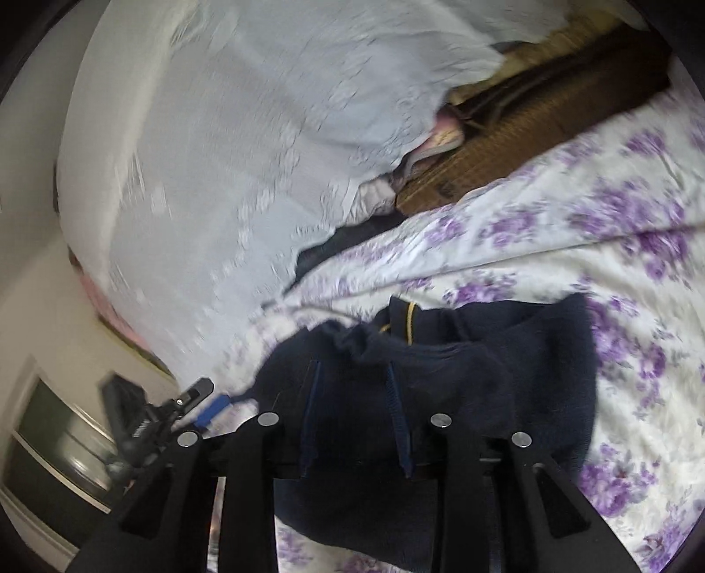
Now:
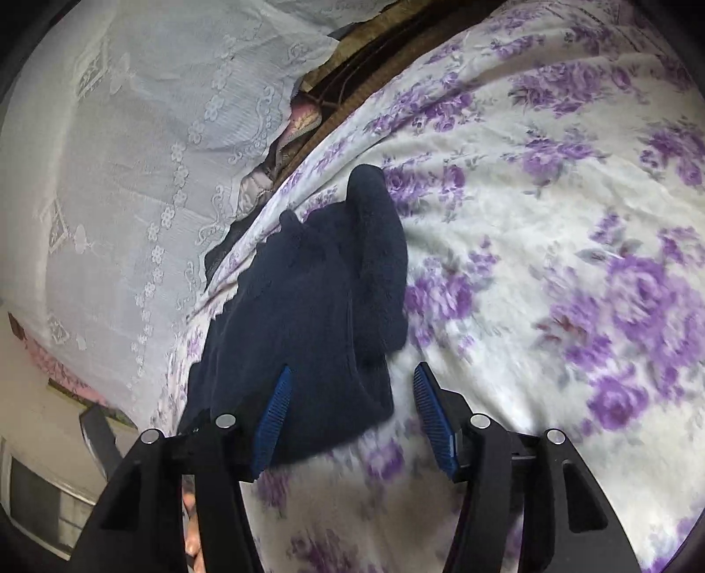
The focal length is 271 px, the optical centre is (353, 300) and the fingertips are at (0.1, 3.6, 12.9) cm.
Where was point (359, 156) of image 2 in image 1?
[553, 252]
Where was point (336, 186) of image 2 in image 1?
[516, 276]
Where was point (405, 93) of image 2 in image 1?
[615, 190]
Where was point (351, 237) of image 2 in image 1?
[530, 371]
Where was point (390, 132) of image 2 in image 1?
[597, 242]
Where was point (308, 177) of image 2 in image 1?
[477, 244]
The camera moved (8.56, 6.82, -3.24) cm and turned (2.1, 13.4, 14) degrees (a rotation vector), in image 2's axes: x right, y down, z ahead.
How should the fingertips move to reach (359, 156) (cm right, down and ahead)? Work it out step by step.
Match in image 1: (553, 252)
Lens distortion: too large to triangulate
Estimated depth ≈ 21.0 cm
Right of the camera ≈ 0.5 cm
Down from the camera ≈ -12.4 cm
From the fingertips = (right, down, depth) − fingertips = (0.5, -12.4, 21.0) − (0.1, 3.6, 12.9) = (0.4, -16.0, 8.1) cm
Is that point where the fingertips would close? no
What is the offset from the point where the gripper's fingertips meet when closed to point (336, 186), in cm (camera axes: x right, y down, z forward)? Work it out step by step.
Match in image 1: (516, 276)
Lens distortion: too large to triangulate
Estimated depth ≈ 22.6 cm
Right of the camera ≈ -1.5 cm
Down from the camera ≈ -10.1 cm
From the fingertips = (right, down, depth) − fingertips = (-1.5, -10.1, 22.6) − (0.1, 3.6, 12.9) = (-1.6, -13.7, 9.7) cm
Is that point where the fingertips would close? no
